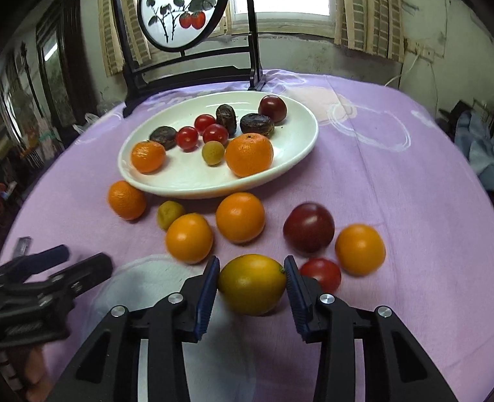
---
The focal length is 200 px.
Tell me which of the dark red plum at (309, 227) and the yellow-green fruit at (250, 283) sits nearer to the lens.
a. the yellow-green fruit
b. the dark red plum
a

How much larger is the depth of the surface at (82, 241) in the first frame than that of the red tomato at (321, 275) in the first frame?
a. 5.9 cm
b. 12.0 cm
a

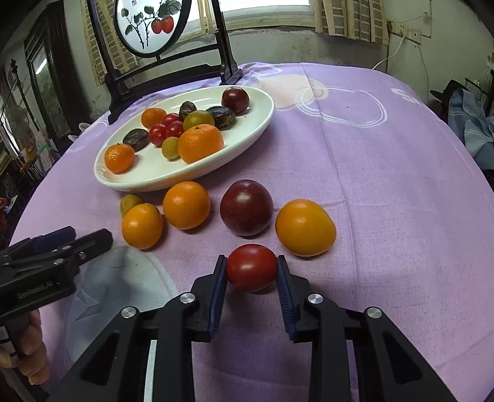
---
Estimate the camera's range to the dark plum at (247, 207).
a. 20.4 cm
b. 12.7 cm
b

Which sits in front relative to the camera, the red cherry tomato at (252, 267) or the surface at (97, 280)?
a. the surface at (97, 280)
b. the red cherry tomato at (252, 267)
b

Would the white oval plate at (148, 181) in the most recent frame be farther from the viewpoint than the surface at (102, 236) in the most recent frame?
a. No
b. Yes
b

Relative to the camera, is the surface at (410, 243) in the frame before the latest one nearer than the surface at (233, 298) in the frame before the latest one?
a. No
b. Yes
a

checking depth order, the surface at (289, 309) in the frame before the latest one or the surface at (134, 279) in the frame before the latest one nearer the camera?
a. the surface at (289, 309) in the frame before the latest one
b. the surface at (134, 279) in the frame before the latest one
a

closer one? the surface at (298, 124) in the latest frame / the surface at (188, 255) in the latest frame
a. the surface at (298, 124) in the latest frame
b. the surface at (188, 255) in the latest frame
b

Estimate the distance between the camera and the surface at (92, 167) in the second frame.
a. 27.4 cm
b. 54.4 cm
a

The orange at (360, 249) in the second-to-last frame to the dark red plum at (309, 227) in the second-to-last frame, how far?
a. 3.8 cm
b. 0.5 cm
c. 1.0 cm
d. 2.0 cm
a

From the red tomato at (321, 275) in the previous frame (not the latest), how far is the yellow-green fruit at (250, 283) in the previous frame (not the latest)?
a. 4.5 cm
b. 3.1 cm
a

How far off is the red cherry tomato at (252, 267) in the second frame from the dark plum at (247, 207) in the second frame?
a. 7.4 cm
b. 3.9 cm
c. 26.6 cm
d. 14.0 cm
b

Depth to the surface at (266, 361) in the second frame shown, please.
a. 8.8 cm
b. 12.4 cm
a

